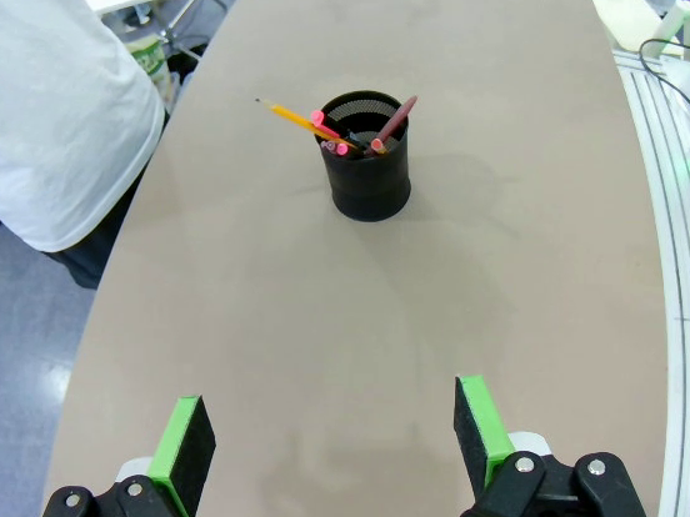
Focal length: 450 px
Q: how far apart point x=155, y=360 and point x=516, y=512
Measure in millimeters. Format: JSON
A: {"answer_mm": 414}
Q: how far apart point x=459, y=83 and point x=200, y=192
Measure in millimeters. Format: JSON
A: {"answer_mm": 340}
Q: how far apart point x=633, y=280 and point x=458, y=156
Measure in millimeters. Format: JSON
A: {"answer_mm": 226}
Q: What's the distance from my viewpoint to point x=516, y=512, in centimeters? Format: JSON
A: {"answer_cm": 7.7}
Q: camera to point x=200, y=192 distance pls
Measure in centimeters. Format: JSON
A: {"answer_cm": 50.3}
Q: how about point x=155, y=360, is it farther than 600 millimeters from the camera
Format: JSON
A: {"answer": false}
